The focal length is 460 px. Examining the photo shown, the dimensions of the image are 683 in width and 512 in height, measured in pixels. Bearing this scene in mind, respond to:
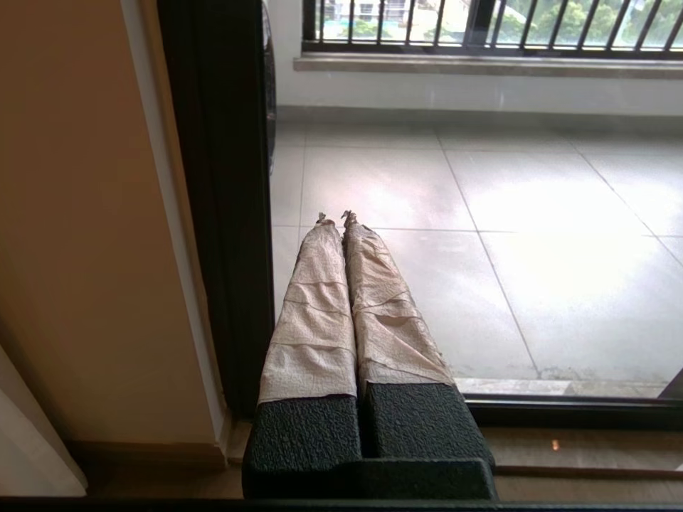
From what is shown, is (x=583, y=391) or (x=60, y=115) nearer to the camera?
(x=60, y=115)

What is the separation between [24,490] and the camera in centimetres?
60.9

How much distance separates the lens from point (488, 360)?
1213 millimetres

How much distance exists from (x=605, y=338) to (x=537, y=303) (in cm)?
18.8

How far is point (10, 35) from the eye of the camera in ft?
1.189

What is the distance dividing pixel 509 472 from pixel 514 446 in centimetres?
5.3

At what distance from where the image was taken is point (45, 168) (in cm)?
44.2

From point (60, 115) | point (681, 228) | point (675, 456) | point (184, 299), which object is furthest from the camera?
point (681, 228)

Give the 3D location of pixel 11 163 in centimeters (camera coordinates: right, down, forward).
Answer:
(-33.1, -9.3, 43.3)

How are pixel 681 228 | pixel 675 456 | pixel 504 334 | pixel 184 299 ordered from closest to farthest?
1. pixel 184 299
2. pixel 675 456
3. pixel 504 334
4. pixel 681 228

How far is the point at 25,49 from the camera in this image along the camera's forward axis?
0.371 m

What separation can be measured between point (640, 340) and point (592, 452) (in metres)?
0.458

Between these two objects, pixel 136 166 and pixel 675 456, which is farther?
pixel 675 456

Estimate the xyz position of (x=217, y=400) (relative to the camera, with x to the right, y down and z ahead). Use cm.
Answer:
(-22.6, 26.2, 81.3)

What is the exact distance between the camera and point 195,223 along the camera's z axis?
2.019ft

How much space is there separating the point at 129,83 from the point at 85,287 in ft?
0.906

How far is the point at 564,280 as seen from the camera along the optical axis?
145.1 cm

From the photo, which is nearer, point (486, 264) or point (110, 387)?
point (110, 387)

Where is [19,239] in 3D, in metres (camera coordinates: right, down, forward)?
(-0.366, -0.019, 0.490)

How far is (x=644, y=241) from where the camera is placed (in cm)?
160.0

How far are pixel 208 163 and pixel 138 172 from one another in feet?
0.368

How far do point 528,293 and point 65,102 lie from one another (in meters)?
1.304

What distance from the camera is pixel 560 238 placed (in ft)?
5.227
